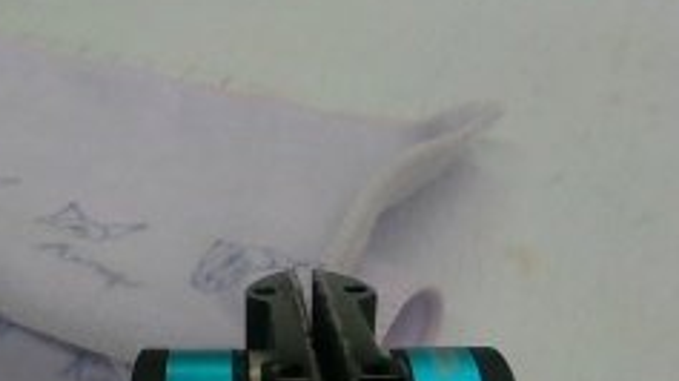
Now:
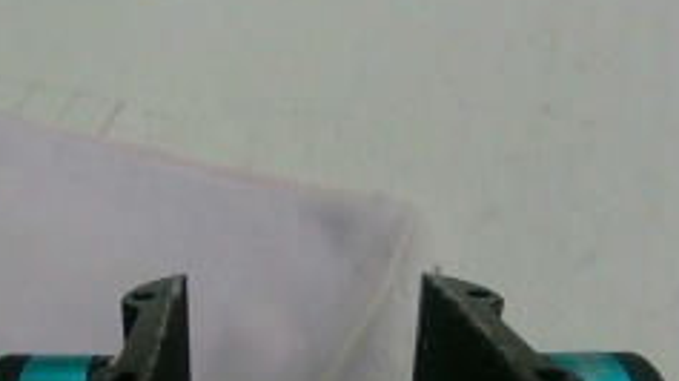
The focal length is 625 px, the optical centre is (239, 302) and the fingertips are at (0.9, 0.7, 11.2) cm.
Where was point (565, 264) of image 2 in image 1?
[624, 220]
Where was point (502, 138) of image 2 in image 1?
[572, 119]
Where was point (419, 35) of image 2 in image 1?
[500, 34]
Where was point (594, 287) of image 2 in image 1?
[649, 241]
